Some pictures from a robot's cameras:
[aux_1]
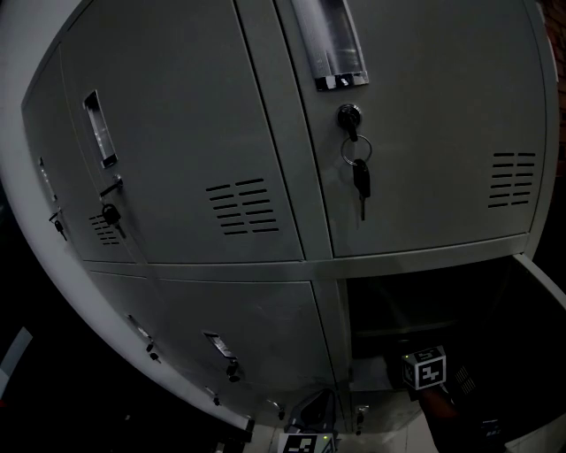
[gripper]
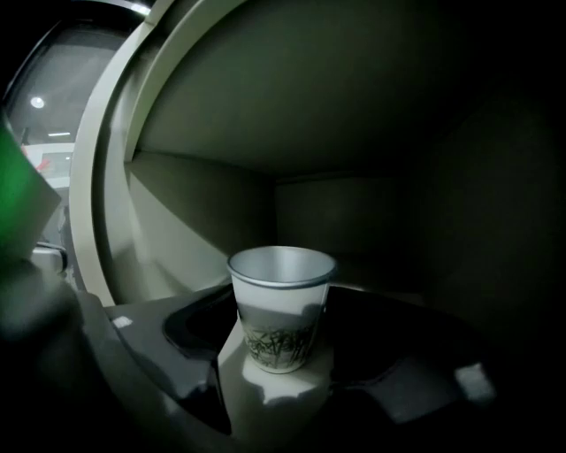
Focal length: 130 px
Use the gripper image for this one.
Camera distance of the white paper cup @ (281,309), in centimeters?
5.9
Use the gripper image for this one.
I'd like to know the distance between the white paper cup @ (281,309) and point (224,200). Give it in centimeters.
21.3
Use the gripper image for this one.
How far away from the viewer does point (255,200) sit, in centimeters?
31.1
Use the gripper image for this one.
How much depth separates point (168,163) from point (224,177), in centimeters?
8.9
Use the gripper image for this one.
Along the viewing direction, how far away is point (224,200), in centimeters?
22.5
